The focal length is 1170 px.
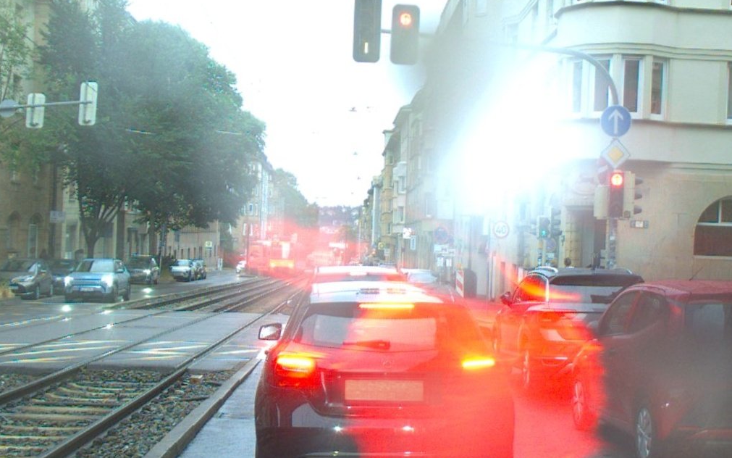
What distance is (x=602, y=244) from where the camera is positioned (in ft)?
129

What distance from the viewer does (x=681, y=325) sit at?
30.2 ft

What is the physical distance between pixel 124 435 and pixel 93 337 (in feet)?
41.7

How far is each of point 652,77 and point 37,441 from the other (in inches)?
1044

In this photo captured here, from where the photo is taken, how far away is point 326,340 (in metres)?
7.58

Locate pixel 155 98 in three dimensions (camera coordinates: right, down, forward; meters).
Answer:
(-10.26, -6.02, 57.27)

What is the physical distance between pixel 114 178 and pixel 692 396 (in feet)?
165

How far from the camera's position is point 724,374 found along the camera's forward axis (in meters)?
9.00

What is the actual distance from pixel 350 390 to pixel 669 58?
29.0 m

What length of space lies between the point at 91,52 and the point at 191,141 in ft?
20.7

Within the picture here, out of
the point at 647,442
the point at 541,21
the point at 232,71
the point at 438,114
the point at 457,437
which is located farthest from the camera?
the point at 232,71

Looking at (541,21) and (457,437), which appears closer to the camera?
(457,437)

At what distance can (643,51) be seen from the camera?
111 feet

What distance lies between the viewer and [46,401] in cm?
1384

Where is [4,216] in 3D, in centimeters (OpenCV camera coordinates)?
(-1701, -56, 5532)

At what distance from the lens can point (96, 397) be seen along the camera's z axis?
14.6m

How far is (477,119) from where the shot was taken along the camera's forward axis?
57.8m

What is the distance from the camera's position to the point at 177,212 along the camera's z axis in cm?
7853

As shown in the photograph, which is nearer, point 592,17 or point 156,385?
point 156,385

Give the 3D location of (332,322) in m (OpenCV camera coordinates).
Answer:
(-0.22, 0.58, 7.61)

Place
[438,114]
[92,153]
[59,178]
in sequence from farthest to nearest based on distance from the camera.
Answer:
1. [438,114]
2. [59,178]
3. [92,153]

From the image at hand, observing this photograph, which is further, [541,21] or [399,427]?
[541,21]

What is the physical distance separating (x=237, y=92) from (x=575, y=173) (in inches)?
1860
